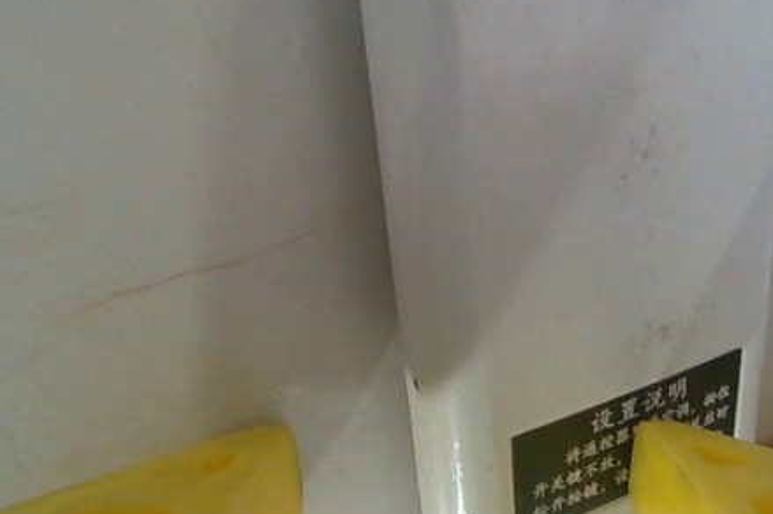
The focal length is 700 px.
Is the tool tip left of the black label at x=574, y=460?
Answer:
yes
